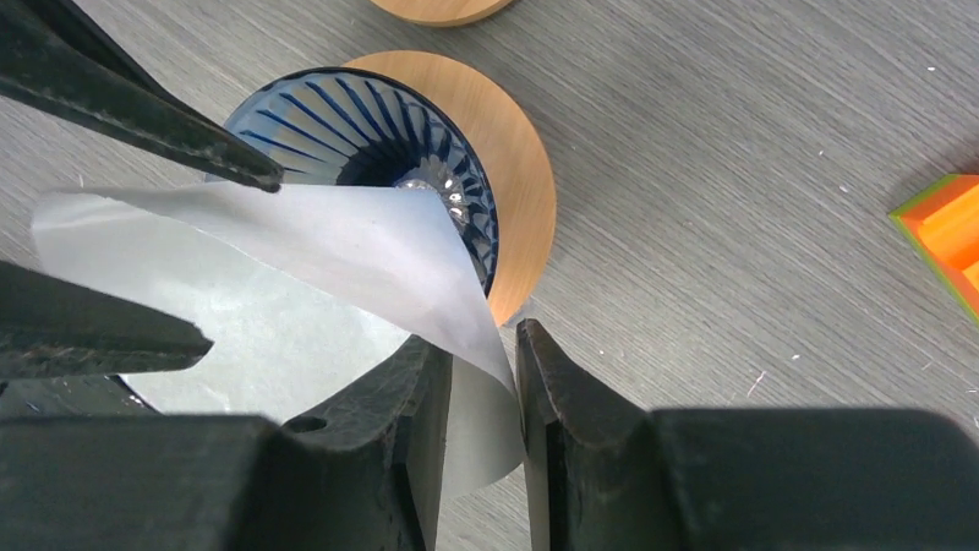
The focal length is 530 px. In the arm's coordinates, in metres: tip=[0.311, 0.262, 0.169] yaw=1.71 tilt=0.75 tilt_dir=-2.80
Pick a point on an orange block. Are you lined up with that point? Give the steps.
Orange block: pixel (958, 221)
Where the gripper would land if it went straight down: (482, 329)
Gap right in the image ≈ 0.194 m
Gap up in the image ≈ 0.025 m
Image right, in the arm's axes = (cos(yaw), sin(yaw)) = (cos(1.71), sin(1.71)) = (-0.139, 0.990)
Image up, in the arm's axes = (-sin(yaw), cos(yaw)) = (-0.990, -0.139)
Move = gap right × image right + gap up × image up = 0.194 × (-0.139, 0.990) + 0.025 × (-0.990, -0.139) = (-0.052, 0.189) m
Target = tip + move = (0.311, 0.262) + (-0.052, 0.189) = (0.259, 0.451) m
Distance to move = √((-0.052)² + 0.189²) = 0.196 m
Lined up (within 0.02 m)? 0.196 ≥ 0.02, so no
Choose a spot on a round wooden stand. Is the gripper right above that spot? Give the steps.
Round wooden stand: pixel (490, 118)
Where the gripper would land if it went straight down: (482, 329)
Gap right in the image ≈ -0.008 m
Gap up in the image ≈ 0.065 m
Image right, in the arm's axes = (cos(yaw), sin(yaw)) = (cos(1.71), sin(1.71)) = (-0.139, 0.990)
Image up, in the arm's axes = (-sin(yaw), cos(yaw)) = (-0.990, -0.139)
Move = gap right × image right + gap up × image up = -0.008 × (-0.139, 0.990) + 0.065 × (-0.990, -0.139) = (-0.063, -0.017) m
Target = tip + move = (0.311, 0.262) + (-0.063, -0.017) = (0.248, 0.245) m
Distance to move = √((-0.063)² + (-0.017)²) = 0.065 m
Lined up (within 0.02 m)? 0.065 ≥ 0.02, so no
